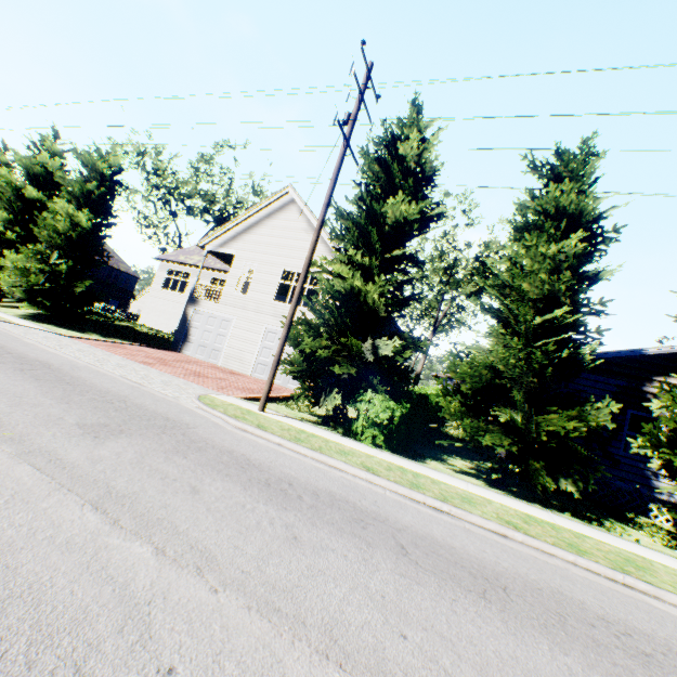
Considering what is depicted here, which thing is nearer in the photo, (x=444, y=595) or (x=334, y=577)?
(x=334, y=577)

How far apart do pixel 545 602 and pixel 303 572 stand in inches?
107

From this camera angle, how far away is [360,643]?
225 centimetres

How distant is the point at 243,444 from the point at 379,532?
318 cm

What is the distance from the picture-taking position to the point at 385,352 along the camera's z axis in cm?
1049

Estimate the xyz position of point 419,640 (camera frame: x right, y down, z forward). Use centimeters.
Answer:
(58, 216, 245)

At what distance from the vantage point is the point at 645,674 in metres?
2.85

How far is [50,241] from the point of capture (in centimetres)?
1847

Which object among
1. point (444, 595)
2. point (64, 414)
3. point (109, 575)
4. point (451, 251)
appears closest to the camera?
point (109, 575)

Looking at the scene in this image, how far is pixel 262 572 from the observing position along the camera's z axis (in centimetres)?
271

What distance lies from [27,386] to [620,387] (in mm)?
16608

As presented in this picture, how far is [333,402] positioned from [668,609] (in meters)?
7.36

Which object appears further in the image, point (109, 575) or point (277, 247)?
point (277, 247)

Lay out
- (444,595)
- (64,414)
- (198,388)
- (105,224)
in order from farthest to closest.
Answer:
(105,224) > (198,388) > (64,414) > (444,595)

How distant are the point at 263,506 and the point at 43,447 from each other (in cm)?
247

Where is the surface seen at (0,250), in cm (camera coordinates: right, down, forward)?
(-2105, -546, 2174)

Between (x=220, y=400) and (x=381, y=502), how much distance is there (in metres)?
6.28

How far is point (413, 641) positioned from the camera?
95.3 inches

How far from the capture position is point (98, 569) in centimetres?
224

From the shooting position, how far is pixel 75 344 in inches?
525

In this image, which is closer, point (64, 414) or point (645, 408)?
point (64, 414)

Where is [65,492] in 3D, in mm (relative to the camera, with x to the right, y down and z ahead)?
(-2381, 1342, 3024)

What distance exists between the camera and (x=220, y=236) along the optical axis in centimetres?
2210
